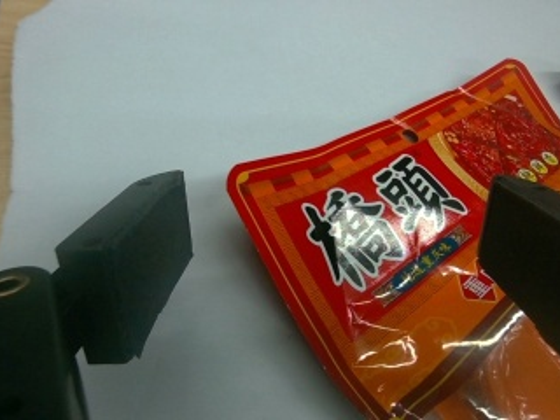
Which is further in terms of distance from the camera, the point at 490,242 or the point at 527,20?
the point at 527,20

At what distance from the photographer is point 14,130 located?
132 millimetres

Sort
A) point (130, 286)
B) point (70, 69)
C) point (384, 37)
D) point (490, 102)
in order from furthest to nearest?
point (384, 37), point (490, 102), point (70, 69), point (130, 286)

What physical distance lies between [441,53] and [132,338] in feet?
0.72

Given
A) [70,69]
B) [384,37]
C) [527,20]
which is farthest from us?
[527,20]

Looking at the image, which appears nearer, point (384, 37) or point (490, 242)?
point (490, 242)

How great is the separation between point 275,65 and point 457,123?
3.52 inches

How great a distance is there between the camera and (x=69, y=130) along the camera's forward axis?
0.13 m

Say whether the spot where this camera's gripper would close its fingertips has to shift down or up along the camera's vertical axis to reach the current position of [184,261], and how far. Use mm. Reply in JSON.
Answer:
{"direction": "down", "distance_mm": 18}

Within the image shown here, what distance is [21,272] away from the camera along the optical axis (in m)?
0.07

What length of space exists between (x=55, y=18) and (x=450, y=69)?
0.638ft

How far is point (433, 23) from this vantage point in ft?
0.76

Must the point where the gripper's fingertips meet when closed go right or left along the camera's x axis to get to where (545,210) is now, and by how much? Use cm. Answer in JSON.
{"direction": "right", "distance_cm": 4.1}

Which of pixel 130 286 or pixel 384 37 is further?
pixel 384 37

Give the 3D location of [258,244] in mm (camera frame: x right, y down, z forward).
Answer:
(-6, 10, 113)

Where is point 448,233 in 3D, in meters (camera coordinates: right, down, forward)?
(0.062, 0.009, 0.135)

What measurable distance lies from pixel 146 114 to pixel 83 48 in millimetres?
42

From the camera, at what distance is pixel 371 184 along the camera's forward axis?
141mm

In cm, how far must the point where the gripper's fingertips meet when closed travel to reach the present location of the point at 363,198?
3.3

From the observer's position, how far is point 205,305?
0.370 feet

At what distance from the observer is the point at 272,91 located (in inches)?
6.56

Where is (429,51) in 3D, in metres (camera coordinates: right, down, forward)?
(0.087, -0.092, 0.213)

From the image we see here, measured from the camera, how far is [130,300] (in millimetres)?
74

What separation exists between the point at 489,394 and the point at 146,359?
94 mm

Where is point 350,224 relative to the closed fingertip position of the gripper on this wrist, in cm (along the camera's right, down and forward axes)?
(1.1, 1.0, 2.1)

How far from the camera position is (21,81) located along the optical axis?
142 millimetres

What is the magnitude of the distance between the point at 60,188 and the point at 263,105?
8.1cm
